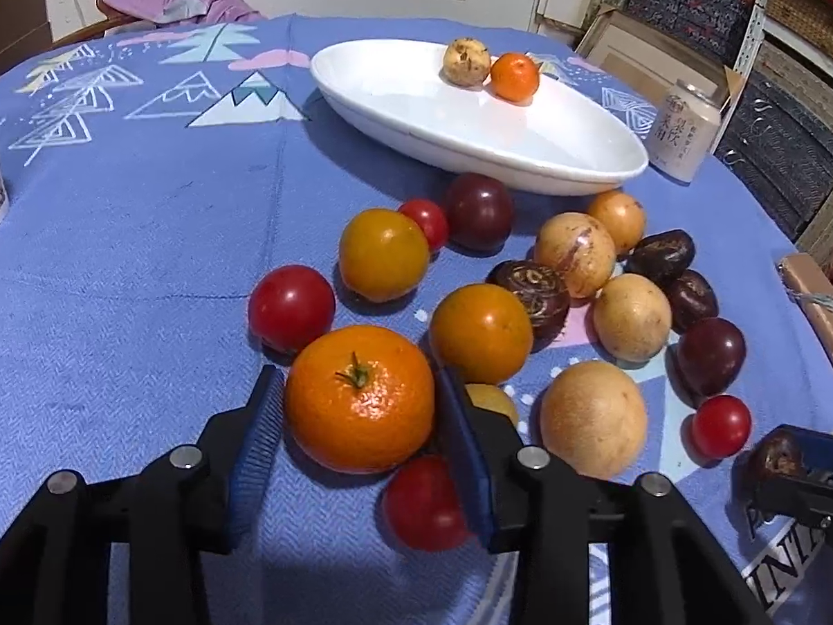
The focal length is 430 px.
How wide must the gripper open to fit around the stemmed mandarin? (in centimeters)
About 4.2 centimetres

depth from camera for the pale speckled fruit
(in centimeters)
About 34.0 centimetres

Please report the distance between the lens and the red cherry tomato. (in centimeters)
About 10.0 centimetres

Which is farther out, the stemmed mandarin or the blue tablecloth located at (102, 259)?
The blue tablecloth

